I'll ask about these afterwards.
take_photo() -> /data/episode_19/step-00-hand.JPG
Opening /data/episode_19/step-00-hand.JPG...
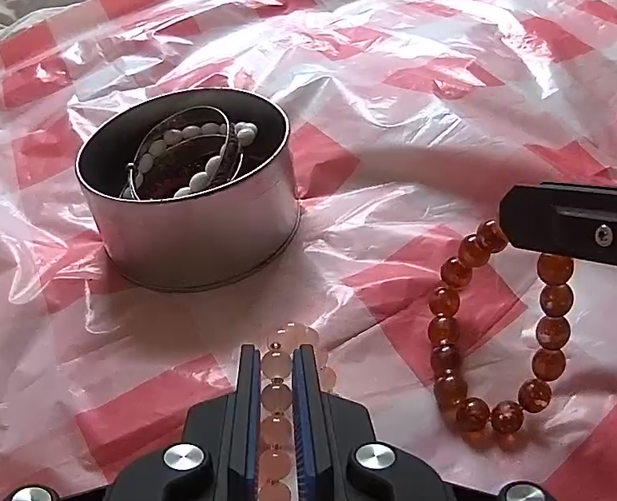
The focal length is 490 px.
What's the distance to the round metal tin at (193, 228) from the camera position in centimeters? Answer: 18.7 centimeters.
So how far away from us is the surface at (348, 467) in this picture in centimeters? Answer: 8.1 centimeters.
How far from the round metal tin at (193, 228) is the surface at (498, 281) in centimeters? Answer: 12.4 centimeters.
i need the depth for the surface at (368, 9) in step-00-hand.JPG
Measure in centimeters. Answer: 39.2 centimeters.
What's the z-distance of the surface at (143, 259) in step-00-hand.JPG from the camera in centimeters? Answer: 19.7 centimeters.
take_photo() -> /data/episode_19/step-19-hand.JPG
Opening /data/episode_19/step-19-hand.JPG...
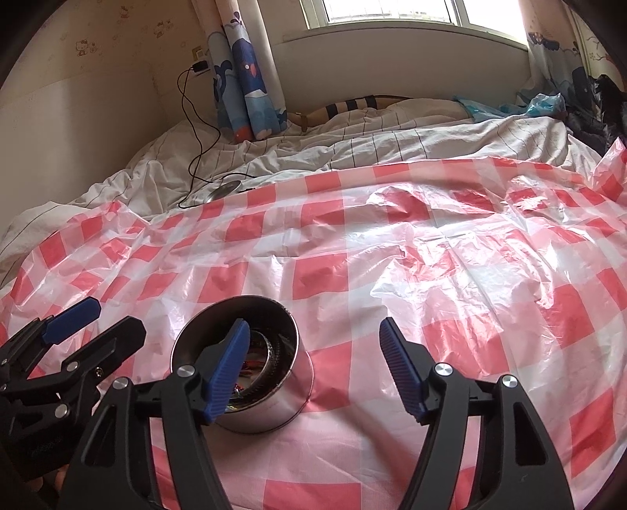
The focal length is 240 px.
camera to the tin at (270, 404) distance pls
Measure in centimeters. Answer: 12.0 centimeters.
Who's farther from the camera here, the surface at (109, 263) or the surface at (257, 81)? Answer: The surface at (257, 81).
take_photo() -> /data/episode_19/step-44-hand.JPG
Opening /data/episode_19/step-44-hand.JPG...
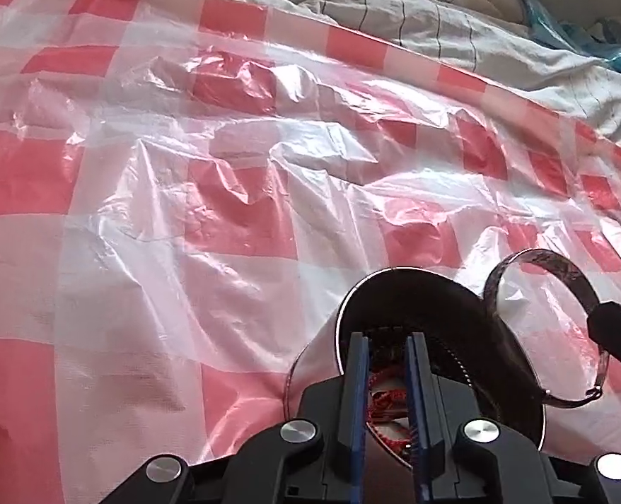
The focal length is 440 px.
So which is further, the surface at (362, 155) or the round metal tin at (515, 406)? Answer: The surface at (362, 155).
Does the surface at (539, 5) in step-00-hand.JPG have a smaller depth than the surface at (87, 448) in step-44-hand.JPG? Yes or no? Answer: No.
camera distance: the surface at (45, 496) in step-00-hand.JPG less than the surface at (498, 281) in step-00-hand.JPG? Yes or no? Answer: Yes.
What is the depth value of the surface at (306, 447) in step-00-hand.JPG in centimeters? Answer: 8.6 centimeters.
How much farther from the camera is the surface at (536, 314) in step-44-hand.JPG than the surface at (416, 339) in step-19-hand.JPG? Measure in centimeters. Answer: 9.2 centimeters.
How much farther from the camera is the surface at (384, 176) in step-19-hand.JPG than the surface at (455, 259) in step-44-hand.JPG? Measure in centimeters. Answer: 8.5 centimeters.
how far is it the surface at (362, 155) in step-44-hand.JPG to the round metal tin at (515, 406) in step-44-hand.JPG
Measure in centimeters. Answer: 18.4 centimeters.
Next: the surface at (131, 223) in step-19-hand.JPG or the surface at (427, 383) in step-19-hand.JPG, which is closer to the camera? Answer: The surface at (427, 383) in step-19-hand.JPG.
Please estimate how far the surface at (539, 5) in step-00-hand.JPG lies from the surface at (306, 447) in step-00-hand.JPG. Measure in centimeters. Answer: 40.7 centimeters.
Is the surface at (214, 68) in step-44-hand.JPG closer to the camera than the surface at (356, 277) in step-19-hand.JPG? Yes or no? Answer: No.
